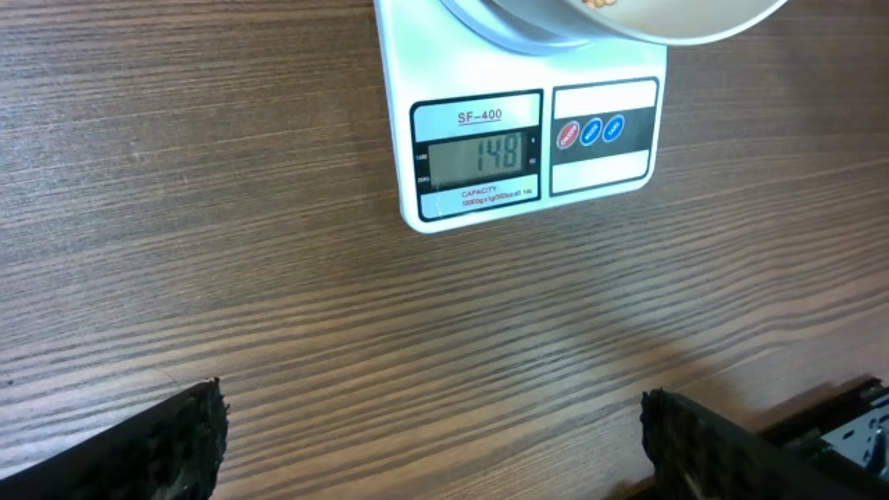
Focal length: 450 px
left/right shift for the scale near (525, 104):
right by 3.8 centimeters
vertical aim offset for the scale, gripper frame:
up by 4.0 centimeters
fingertip approach distance the display:
13.9 centimeters
the display lateral offset from jaws:
right by 1.0 centimeters
